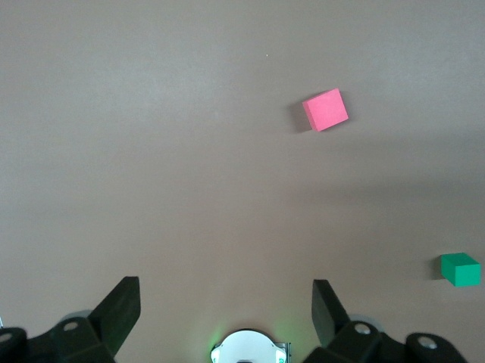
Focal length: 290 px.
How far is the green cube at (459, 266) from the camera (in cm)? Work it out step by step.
True span ≈ 7.4 cm
Edge pixels: (459, 252), (459, 286)
Span in the image = 286 − 252 = 34 px
Distance = focal length × true span ÷ span in the image = 290 × 7.4 ÷ 34 = 63.1 cm
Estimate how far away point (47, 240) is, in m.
0.700
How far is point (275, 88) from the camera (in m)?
0.583
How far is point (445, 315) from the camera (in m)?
0.688
